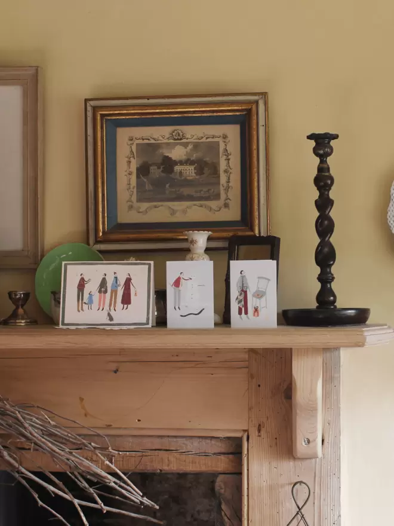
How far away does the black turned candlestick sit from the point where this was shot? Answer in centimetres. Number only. 194
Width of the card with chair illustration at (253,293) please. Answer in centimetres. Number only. 10
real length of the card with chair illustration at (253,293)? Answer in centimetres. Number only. 15
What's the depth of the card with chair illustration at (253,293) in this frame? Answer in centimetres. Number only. 188
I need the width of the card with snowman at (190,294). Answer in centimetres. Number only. 10
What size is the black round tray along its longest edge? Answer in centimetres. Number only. 19
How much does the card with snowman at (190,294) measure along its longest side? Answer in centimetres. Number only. 15
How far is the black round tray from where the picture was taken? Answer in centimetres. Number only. 187
